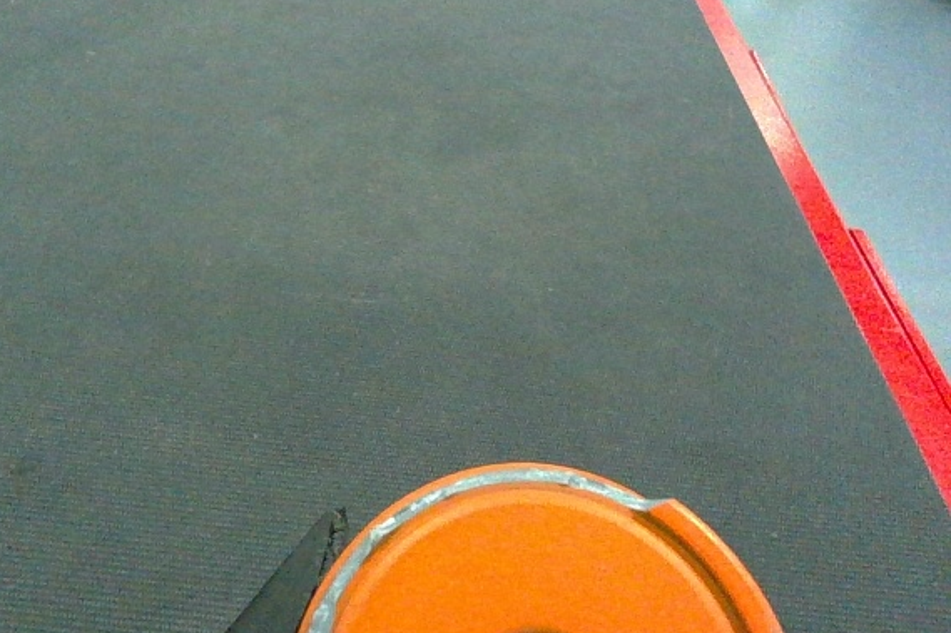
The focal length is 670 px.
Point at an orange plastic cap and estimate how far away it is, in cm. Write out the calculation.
Pixel: (550, 615)
Endpoints: (313, 597), (764, 597)
Size in pixels = 764 - 313 = 451 px
Physical size ≈ 4.5 cm
Depth = focal length * physical size / size in pixels = 670 * 4.5 / 451 = 6.7 cm
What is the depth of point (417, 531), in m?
0.068
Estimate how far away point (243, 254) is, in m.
0.358
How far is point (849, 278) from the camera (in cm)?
38.8
